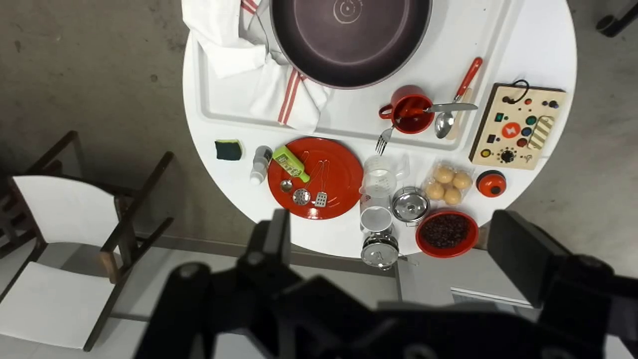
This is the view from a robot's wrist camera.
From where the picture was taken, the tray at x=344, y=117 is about 88 cm away.
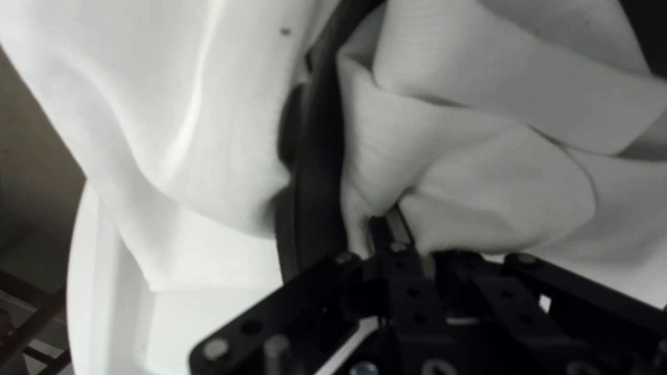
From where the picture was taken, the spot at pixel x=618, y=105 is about 13 cm away.
